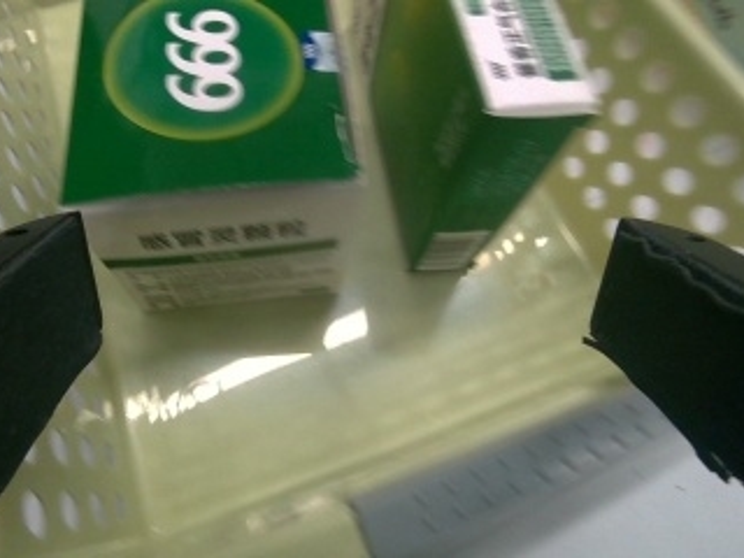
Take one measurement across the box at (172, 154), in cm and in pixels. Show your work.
Real size: about 7.2 cm
Edges: (70, 154), (352, 154)
Size in pixels = 352 - 70 = 282 px
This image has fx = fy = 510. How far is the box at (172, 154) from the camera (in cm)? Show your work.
Distance = focal length * real size / size in pixels = 510 * 7.2 / 282 = 13.0 cm
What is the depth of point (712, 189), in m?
0.151
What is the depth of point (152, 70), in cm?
13.8
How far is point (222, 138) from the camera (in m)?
0.130
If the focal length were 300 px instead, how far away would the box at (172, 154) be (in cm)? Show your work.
Distance = focal length * real size / size in pixels = 300 * 7.2 / 282 = 7.7 cm
